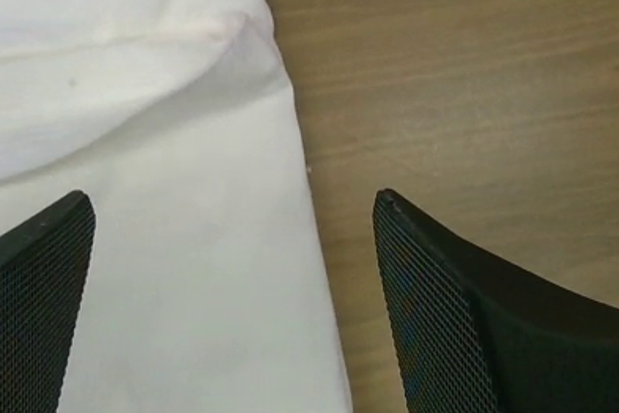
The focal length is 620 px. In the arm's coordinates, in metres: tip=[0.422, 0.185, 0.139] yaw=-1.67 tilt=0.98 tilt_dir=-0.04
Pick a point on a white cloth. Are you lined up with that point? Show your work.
White cloth: pixel (7, 10)
Going straight down, the gripper lands at: (268, 197)
Gap right in the picture ≈ -0.121 m
Gap up in the picture ≈ 0.089 m
Picture right, in the arm's axes = (cos(yaw), sin(yaw)) = (cos(-1.67), sin(-1.67)) = (-0.099, -0.995)
Picture up, in the arm's axes = (-sin(yaw), cos(yaw)) = (0.995, -0.099)
Move = gap right × picture right + gap up × picture up = -0.121 × (-0.099, -0.995) + 0.089 × (0.995, -0.099) = (0.101, 0.112) m
Goal = tip + move = (0.422, 0.185) + (0.101, 0.112) = (0.523, 0.297) m
Distance to move = √(0.101² + 0.112²) = 0.151 m
Lined up (within 0.02 m)? 0.151 ≥ 0.02, so no
